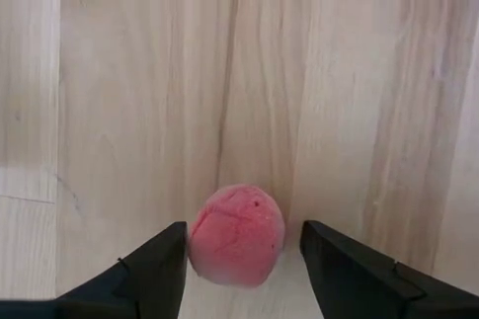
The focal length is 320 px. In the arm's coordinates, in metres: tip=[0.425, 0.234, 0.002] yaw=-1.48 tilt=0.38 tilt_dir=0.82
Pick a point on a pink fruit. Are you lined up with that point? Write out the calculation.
Pink fruit: pixel (237, 235)
Spot straight below the gripper: (245, 232)
Error right in the picture ≈ 0.000 m
Error up in the picture ≈ 0.002 m
Picture right, in the arm's axes = (cos(yaw), sin(yaw)) = (cos(-1.48), sin(-1.48)) = (0.091, -0.996)
Picture up, in the arm's axes = (-sin(yaw), cos(yaw)) = (0.996, 0.091)
Move = error right × picture right + error up × picture up = 0.000 × (0.091, -0.996) + 0.002 × (0.996, 0.091) = (0.002, 0.000) m
Target = tip + move = (0.425, 0.234) + (0.002, 0.000) = (0.427, 0.234) m
Distance to move = √(0.002² + 0.000²) = 0.002 m
Lined up (within 0.02 m)? 0.002 < 0.02, so yes
